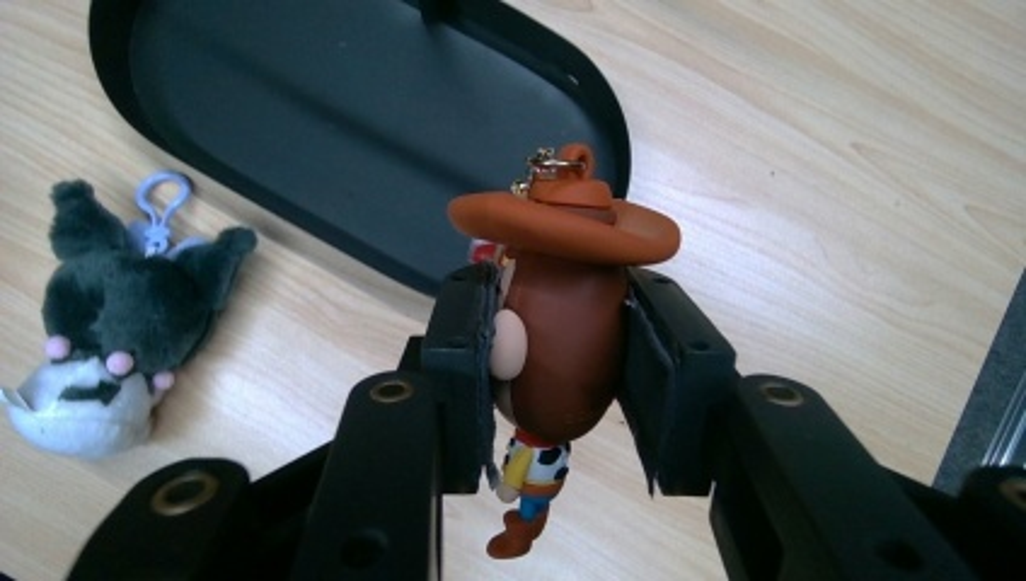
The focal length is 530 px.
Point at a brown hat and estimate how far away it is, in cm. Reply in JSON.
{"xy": [540, 223], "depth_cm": 8.1}
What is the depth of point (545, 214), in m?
0.08
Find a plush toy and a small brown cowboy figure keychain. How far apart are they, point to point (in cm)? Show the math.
Plush toy: pixel (136, 289), depth ≈ 24.2 cm
Small brown cowboy figure keychain: pixel (572, 236), depth ≈ 8.1 cm
Gap in the image plane ≈ 18.3 cm
Depth gap = 24.2 - 8.1 = 16.1 cm
Distance = √(gap in the image plane² + depth gap²) = √(18.3² + 16.1²) = 24.4 cm
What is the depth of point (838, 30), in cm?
31.2
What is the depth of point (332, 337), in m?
0.29
